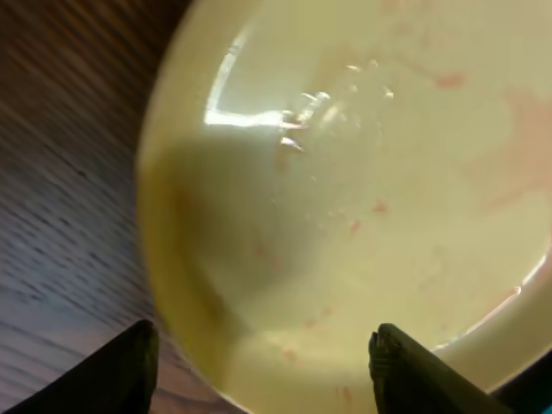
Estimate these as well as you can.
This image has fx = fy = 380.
[request] Is the gripper pointing at the plate located at (391,173) tightly enough, meaning within 2 cm?
[reply] no
[request] How far must you still advance to be level with the plate located at (391,173)? Roughly is fine.
[reply] 5 cm or so.
